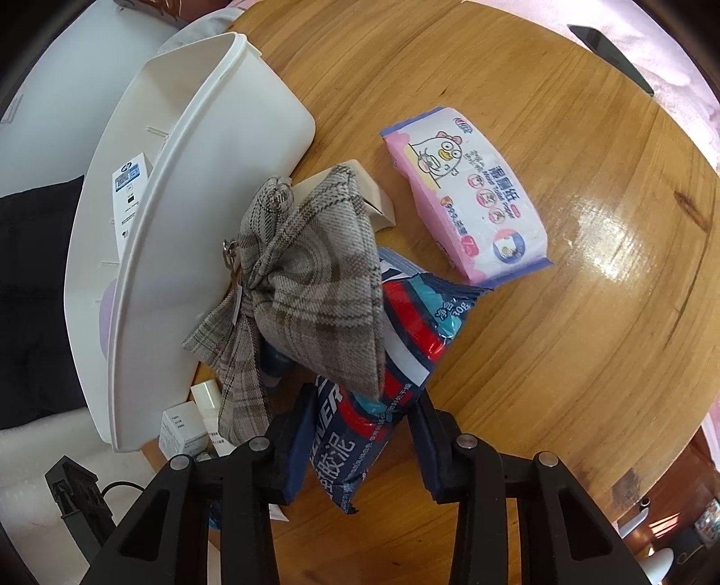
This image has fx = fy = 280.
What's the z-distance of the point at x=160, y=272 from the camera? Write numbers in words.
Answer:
ten centimetres
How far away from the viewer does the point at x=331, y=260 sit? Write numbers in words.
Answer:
seven centimetres
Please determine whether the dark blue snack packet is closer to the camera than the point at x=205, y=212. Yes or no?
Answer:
yes
